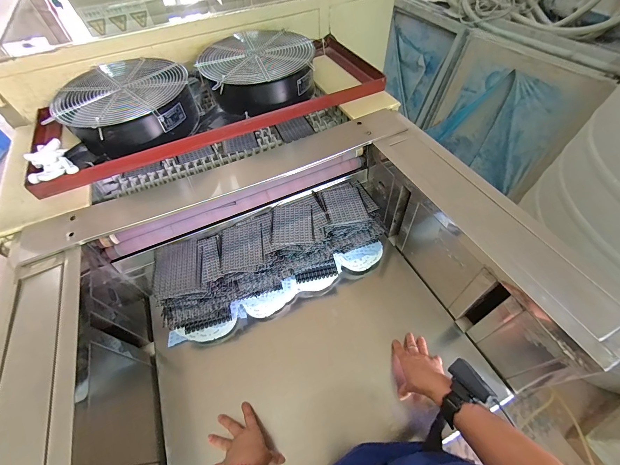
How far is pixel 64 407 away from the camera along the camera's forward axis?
1.327ft

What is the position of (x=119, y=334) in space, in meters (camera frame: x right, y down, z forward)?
(-0.393, 0.212, 0.580)

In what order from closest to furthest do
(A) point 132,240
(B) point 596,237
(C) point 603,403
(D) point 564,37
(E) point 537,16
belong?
(A) point 132,240 < (B) point 596,237 < (C) point 603,403 < (D) point 564,37 < (E) point 537,16

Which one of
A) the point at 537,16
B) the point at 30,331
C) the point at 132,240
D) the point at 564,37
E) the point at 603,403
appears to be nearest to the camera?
the point at 30,331

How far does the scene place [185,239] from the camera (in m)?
0.68

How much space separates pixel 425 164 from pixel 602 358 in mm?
451

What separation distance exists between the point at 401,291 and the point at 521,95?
1254 mm

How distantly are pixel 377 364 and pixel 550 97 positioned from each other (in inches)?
55.67

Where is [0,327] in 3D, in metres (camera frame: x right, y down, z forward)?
(-0.527, 0.161, 0.477)

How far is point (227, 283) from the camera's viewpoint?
0.65m

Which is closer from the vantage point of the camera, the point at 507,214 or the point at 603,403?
the point at 507,214

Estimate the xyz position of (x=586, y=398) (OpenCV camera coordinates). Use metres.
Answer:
(1.108, 0.664, 1.122)

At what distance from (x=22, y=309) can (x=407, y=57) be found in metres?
2.25

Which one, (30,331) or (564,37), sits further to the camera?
(564,37)

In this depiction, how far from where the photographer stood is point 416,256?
0.74 meters

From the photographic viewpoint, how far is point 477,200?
1.953 ft

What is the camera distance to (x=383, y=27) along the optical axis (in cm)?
104.0

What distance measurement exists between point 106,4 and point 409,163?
2.53m

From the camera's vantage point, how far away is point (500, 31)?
1.37 m

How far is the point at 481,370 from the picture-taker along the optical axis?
1.997ft

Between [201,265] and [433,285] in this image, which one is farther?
[433,285]

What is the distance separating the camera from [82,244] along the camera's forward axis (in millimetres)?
573

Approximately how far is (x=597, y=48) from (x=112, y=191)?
184.7cm
